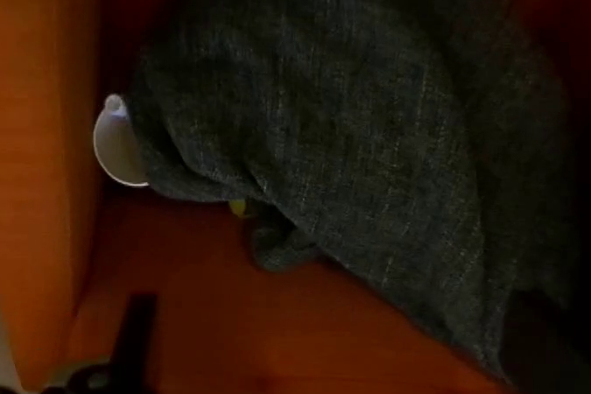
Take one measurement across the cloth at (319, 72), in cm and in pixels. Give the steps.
Actual size ≈ 38.8 cm
Edge pixels: (173, 4), (571, 191)
Size in the image = √((571 - 173)² + (191 - 4)²) = 440 px
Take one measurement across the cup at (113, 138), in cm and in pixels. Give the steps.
Actual size ≈ 8.1 cm
Edge pixels: (103, 104), (127, 186)
Size in the image = √((127 - 103)² + (186 - 104)²) = 85 px
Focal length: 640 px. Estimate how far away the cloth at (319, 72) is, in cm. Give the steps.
Distance = focal length × actual size / size in the image = 640 × 38.8 / 440 = 56.4 cm
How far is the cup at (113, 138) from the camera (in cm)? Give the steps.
Distance = focal length × actual size / size in the image = 640 × 8.1 / 85 = 61.0 cm
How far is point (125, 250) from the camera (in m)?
0.679
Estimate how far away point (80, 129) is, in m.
0.560
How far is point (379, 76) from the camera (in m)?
0.531
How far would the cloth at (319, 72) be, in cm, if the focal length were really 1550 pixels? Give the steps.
Distance = focal length × actual size / size in the image = 1550 × 38.8 / 440 = 136.7 cm
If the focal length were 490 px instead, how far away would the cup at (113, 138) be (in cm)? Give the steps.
Distance = focal length × actual size / size in the image = 490 × 8.1 / 85 = 46.7 cm
